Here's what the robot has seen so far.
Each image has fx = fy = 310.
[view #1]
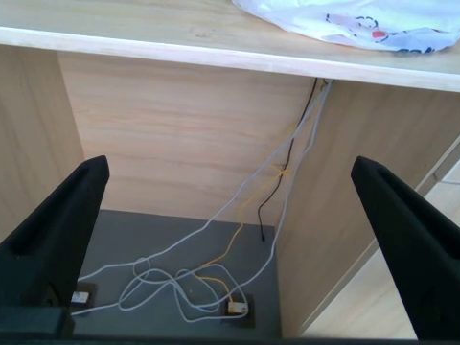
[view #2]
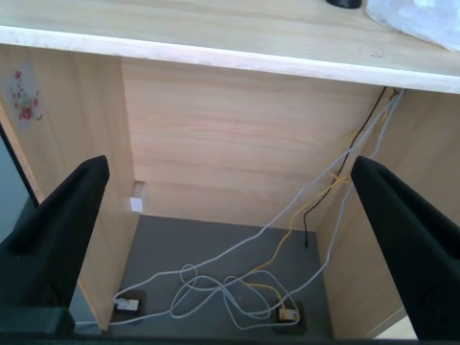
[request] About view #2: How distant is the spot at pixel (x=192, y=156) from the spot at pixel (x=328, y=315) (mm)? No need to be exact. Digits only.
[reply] 739
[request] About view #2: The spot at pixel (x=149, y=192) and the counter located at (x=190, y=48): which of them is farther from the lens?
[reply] spot at pixel (x=149, y=192)
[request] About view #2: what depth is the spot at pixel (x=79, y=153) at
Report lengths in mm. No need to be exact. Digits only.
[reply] 651
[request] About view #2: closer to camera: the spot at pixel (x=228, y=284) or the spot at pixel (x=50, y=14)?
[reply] spot at pixel (x=50, y=14)
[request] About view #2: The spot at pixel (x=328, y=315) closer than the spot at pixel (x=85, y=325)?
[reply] No
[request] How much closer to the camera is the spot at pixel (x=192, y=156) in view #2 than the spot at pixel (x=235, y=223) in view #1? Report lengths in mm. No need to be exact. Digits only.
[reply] 240
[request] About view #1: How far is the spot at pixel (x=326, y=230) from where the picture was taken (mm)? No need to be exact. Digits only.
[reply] 811
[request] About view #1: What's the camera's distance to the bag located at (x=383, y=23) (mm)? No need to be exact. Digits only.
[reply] 350
